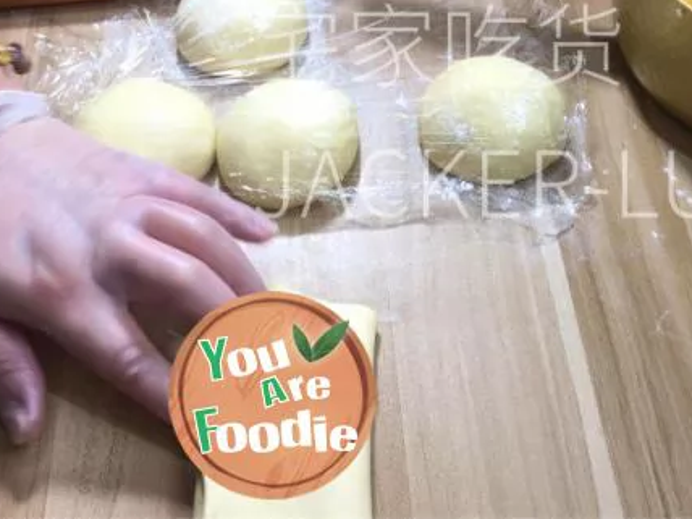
Operator: Taking depth into account, what's the distance between the spot at pixel 16,380 and the smooth dough ball at 492,118?
Robot: The estimated distance from the smooth dough ball at 492,118 to the spot at pixel 16,380 is 21.7 centimetres.
Operator: What depth would a depth sensor at the camera report for the smooth dough ball at 492,118?
Robot: By my estimate, the smooth dough ball at 492,118 is 58.1 centimetres from the camera.
Operator: From this vantage point, how far off is the spot at pixel 406,374?
Robot: Looking through the camera, the spot at pixel 406,374 is about 54.6 centimetres away.
